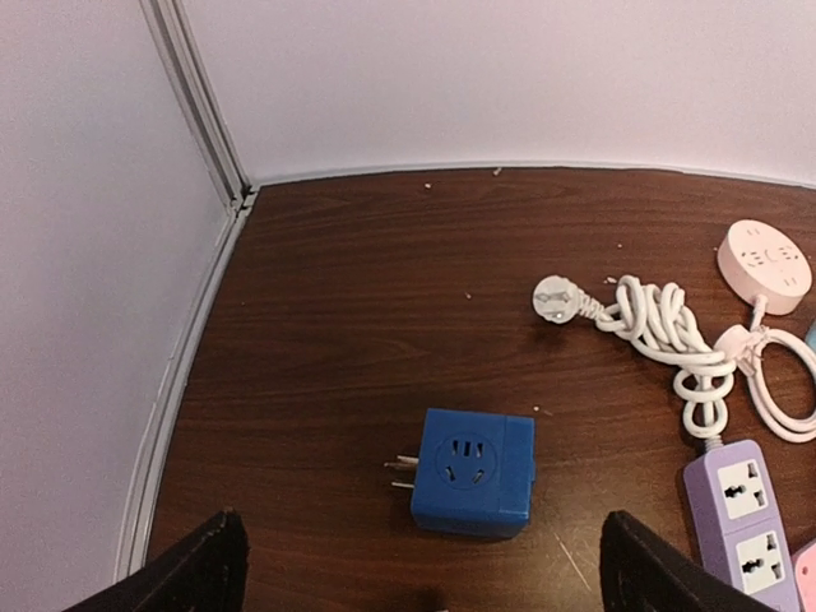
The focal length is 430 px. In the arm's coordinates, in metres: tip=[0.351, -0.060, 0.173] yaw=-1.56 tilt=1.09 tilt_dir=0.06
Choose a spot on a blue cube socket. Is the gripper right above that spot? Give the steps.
Blue cube socket: at (474, 481)
Spot straight below the gripper: (446, 580)
Offset right in the image: about 0.016 m
Offset up in the image: about 0.046 m
Image right, in the arm's axes = (cos(yaw), sin(yaw)) = (cos(-1.56), sin(-1.56)) = (0.011, -1.000)
Image up, in the arm's axes = (-sin(yaw), cos(yaw)) = (1.000, 0.011)
Move = offset right * image right + offset up * image up = 0.016 * (0.011, -1.000) + 0.046 * (1.000, 0.011) = (0.046, -0.015) m
Goal = tip + move = (0.351, -0.060) + (0.046, -0.015) = (0.397, -0.075) m
Length of the move = sqrt(0.046^2 + (-0.015)^2) = 0.048 m
Lined up (within 0.02 m)? 0.048 >= 0.02, so no
